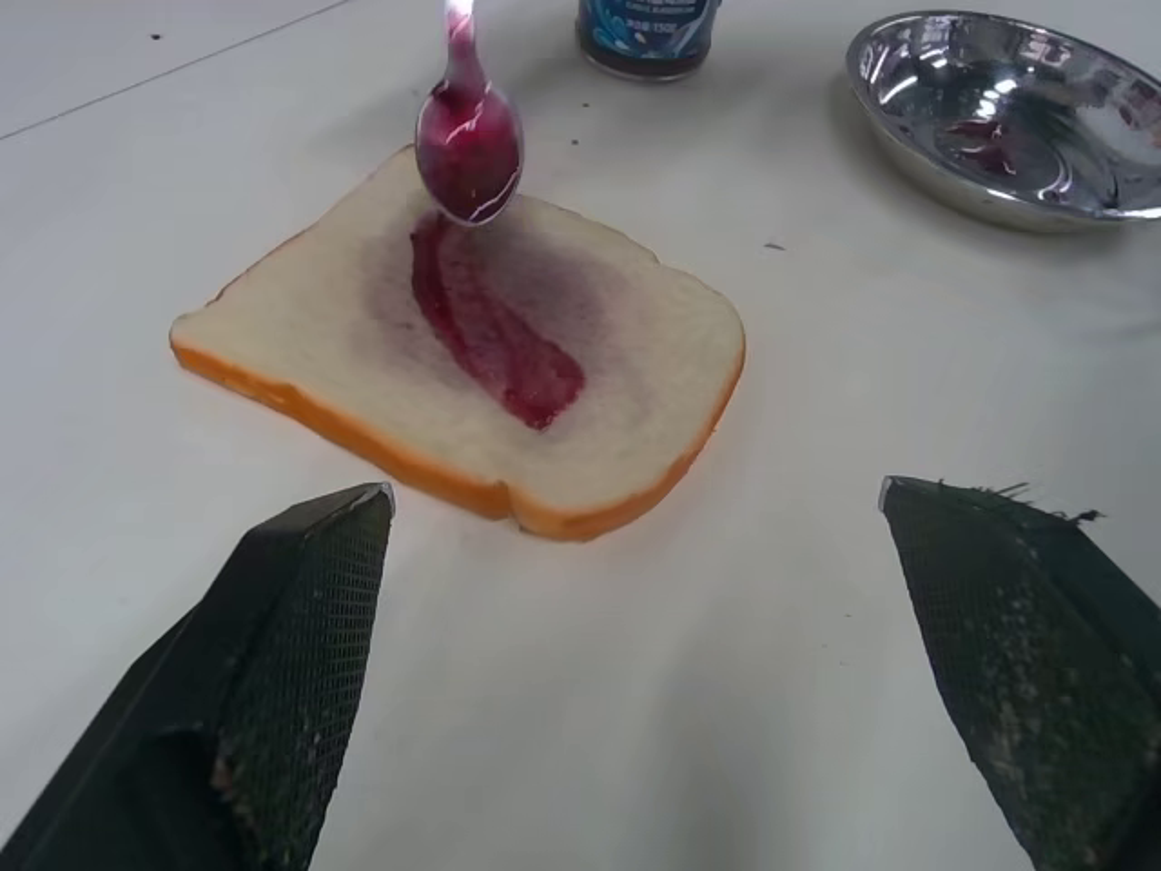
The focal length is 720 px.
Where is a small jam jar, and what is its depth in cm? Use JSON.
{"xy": [648, 33], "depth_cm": 28.0}
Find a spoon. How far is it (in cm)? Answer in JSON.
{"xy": [468, 137], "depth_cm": 17.5}
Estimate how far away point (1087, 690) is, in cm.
6.3
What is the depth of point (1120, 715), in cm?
6.0
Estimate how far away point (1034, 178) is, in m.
0.284
